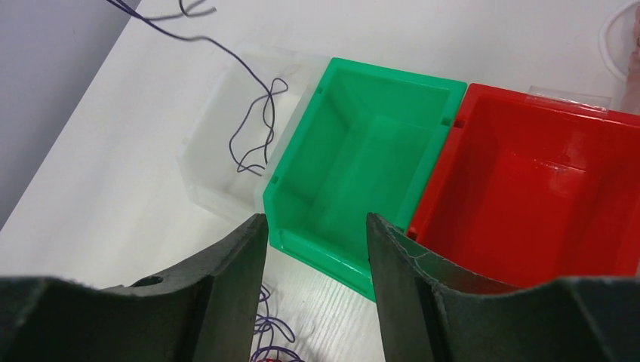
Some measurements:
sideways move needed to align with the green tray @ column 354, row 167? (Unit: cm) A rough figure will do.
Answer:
right: 4 centimeters
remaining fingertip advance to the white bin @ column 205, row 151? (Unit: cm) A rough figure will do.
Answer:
17 centimeters
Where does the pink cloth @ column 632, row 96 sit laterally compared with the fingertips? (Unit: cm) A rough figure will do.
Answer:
right: 25 centimeters
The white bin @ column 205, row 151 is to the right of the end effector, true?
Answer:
no
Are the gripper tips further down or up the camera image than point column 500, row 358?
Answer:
up
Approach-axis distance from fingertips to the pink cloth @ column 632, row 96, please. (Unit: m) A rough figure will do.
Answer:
0.14 meters
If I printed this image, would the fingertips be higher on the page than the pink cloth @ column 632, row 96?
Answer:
no
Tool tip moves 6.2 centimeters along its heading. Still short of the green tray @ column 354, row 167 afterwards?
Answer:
yes
